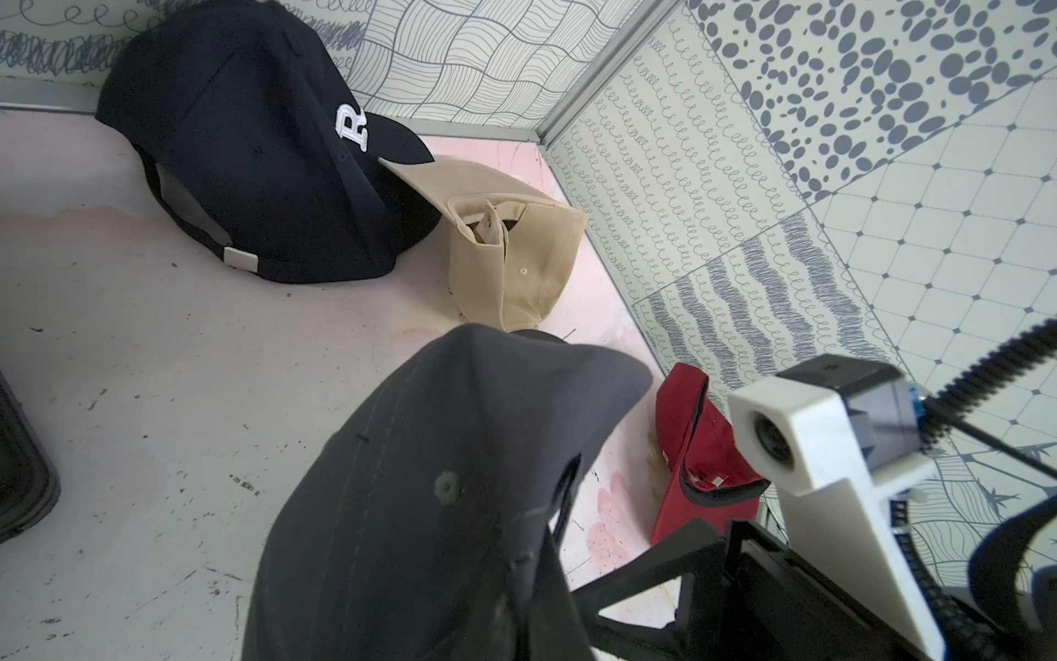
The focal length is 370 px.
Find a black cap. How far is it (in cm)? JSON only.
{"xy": [256, 143], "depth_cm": 24.1}
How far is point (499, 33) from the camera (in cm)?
43.9
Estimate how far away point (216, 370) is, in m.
0.24
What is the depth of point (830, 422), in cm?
11.7
